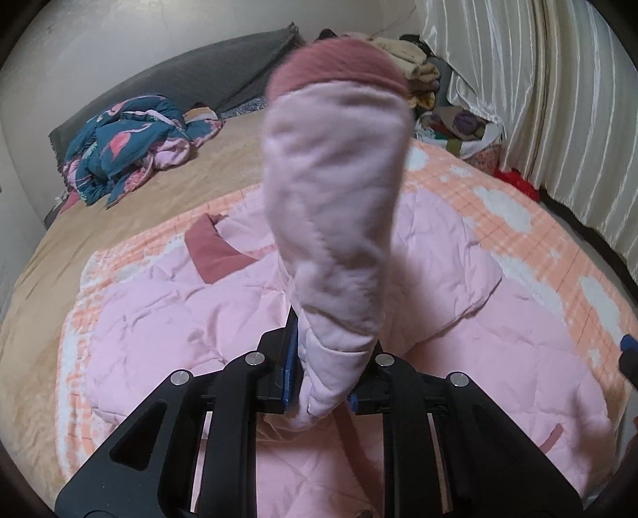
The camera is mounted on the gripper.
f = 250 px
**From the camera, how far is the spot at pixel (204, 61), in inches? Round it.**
The depth is 48 inches.

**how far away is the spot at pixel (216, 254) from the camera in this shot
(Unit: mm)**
Maybe 327 millimeters.

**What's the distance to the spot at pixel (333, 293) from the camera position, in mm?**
Maybe 53 millimeters.

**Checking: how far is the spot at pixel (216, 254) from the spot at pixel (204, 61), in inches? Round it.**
Somewhere around 70 inches.

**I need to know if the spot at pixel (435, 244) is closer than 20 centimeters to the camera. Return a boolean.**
false

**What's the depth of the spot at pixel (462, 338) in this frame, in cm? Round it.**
Close to 20 centimeters.

